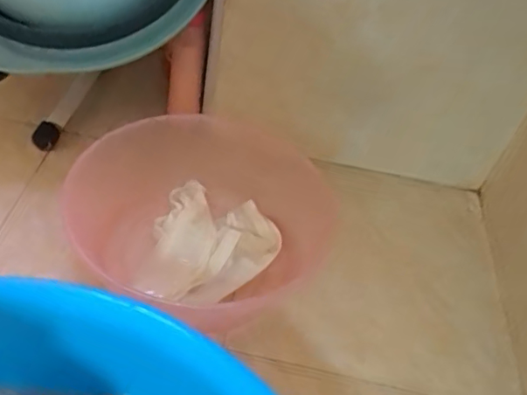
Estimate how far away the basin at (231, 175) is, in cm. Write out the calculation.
Edge pixels: (62, 215), (336, 215)
Actual span ~ 32.7 cm
Apparent span = 336 - 62 = 274 px
Focal length ~ 540 px
Depth = focal length * actual span / apparent span = 540 * 32.7 / 274 = 64.4 cm
